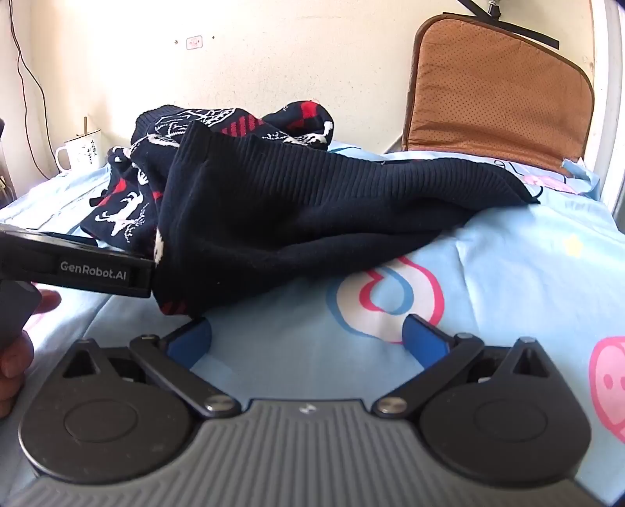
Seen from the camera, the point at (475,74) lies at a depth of 276 mm.
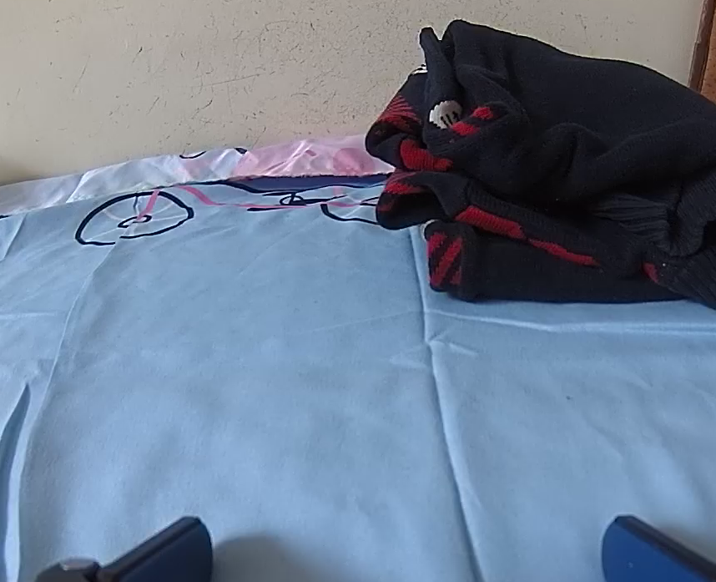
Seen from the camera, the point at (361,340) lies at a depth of 226 mm.
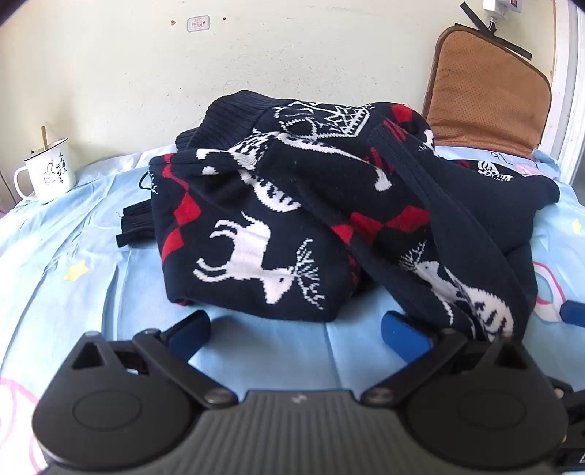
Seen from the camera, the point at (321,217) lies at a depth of 142 mm.
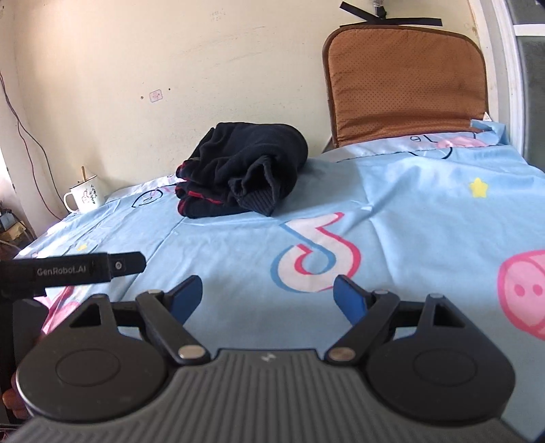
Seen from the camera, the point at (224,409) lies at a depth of 40 mm.
